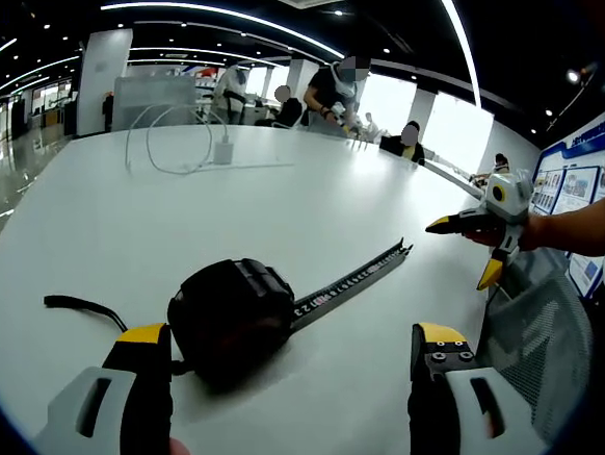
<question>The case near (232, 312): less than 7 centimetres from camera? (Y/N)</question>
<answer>N</answer>
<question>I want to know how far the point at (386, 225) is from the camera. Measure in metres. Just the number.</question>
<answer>0.441</answer>
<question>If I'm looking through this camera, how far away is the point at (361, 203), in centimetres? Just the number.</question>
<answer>50.7</answer>
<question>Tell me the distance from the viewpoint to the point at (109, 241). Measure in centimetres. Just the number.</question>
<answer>20.3</answer>
